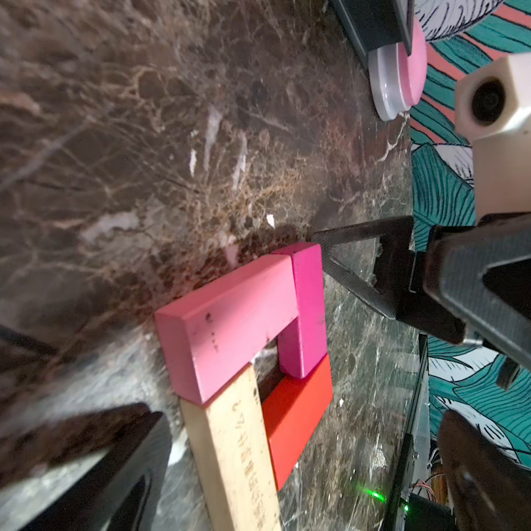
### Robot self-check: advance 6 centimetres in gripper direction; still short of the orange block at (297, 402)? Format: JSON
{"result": false}

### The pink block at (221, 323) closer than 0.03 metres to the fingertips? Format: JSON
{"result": false}

